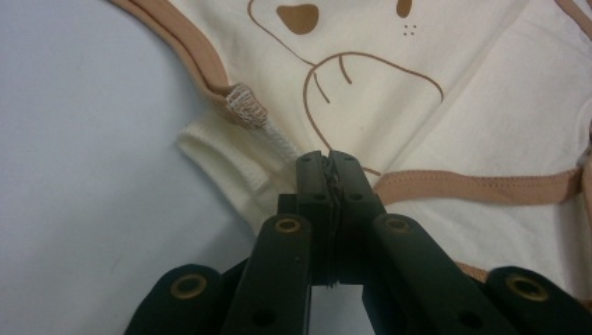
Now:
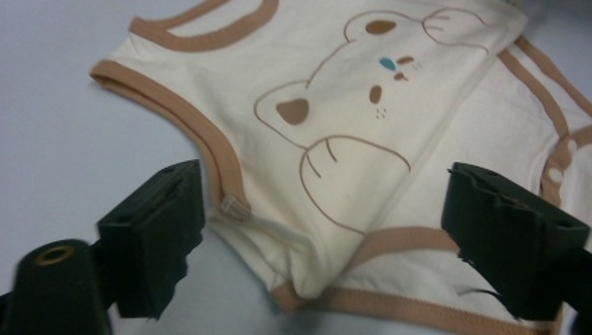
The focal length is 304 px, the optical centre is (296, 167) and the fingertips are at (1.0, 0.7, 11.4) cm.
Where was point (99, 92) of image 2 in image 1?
out of view
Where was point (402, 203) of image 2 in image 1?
[428, 141]
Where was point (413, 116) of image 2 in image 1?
[449, 38]
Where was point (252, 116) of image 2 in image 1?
[244, 16]
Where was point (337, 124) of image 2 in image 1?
[353, 39]
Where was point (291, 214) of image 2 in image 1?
[295, 142]
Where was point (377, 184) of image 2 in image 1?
[401, 115]
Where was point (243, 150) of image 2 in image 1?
[231, 58]
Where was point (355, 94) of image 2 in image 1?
[378, 3]
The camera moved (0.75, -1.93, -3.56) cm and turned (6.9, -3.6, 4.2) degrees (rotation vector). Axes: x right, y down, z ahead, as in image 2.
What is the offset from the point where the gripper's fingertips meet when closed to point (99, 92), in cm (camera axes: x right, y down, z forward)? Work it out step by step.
In image 1: out of view, so can't triangulate
Depth by eye ≈ 19.1 cm
Right of the camera ≈ -12.5 cm
Down from the camera ≈ -4.8 cm
Offset = (right, down, depth) - fingertips = (-12.5, -4.8, 19.1) - (1.0, 0.7, 11.4) = (-13.5, -5.5, 7.7) cm
Would the fingertips close on that exact spot? no
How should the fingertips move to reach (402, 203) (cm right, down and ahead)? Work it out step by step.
In image 1: (428, 141)
Lens distortion: small
With the camera's turn undone = (428, 141) rotated by (-6.9, 3.6, -4.2) degrees = (450, 167)
Disparity in x = 450 - 402 = 48 px
Pixels from centre = 450 - 296 = 154 px
Depth = (focal length × move right - pixels from centre × move ahead) / disparity = (304 × 0.75 - 154 × (-3.56)) / 48 = (228 - (-548.24)) / 48 = 776.24 / 48 = 16.2 cm
Right of the camera = (x - centre x) × depth / focal length = (402 - 296) × 16.2 / 304 = 5.6 cm
Down from the camera = (y - centre y) × depth / focal length = (203 - 167) × 16.2 / 304 = 1.9 cm
Offset = (right, down, depth) - fingertips = (5.6, 1.9, 16.2) - (1.0, 0.7, 11.4) = (4.6, 1.2, 4.8) cm
Would the fingertips close on that exact spot? no
